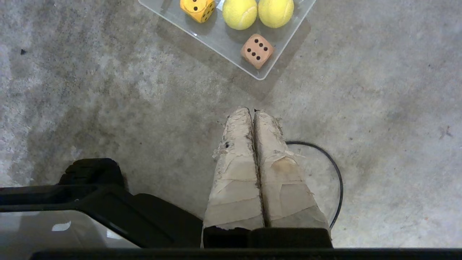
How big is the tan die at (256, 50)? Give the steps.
Actual span ≈ 5.0 cm
Edge pixels: (247, 61), (266, 40)
Span in pixels = √((266 − 247)² + (61 − 40)²) = 28 px
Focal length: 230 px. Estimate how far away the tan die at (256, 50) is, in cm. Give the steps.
Distance = focal length × actual span ÷ span in pixels = 230 × 5.0 ÷ 28 = 41.1 cm
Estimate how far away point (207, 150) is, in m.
0.52
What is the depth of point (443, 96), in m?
0.47
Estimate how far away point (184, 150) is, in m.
0.53
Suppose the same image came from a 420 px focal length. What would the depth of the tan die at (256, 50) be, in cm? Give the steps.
Distance = focal length × actual span ÷ span in pixels = 420 × 5.0 ÷ 28 = 75.0 cm
